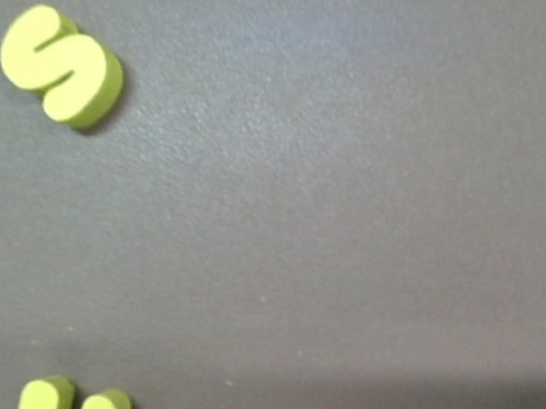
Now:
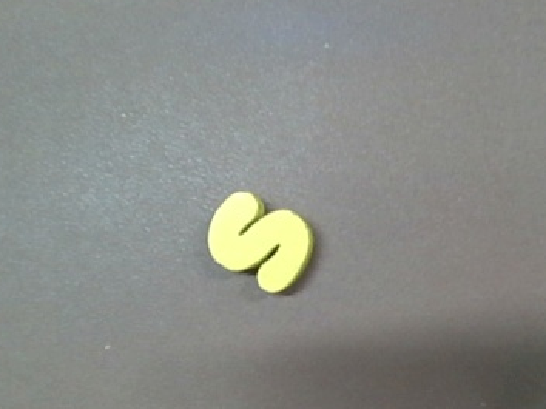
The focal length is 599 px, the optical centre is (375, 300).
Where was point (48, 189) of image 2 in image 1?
out of view
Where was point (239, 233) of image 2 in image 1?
[35, 50]
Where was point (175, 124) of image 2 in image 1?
out of view
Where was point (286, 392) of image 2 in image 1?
[61, 238]
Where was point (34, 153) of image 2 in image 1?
out of view
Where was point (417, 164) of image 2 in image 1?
[249, 25]
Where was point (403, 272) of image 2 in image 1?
[209, 137]
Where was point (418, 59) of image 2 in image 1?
out of view
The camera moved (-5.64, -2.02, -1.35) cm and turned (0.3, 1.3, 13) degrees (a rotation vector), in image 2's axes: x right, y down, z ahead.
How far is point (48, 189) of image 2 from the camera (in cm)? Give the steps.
Match in image 1: out of view, so can't triangulate
Depth by eye ≈ 15.1 cm
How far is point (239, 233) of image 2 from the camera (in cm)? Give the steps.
Match in image 1: (35, 50)
Lens distortion: small
Corrected for the turn = (35, 50) rotated by (-0.3, -1.3, -13) degrees = (-31, 135)
Shift in x = -31 - 239 = -270 px
Pixels from centre = -31 - 375 = -406 px
Depth = (focal length · move right - pixels from centre · move ahead) / shift = (599 · (-5.64) - (-406) · (-1.35)) / (-270) = (-3378.36 - 548.1) / (-270) = -3926.46 / (-270) = 14.5 cm
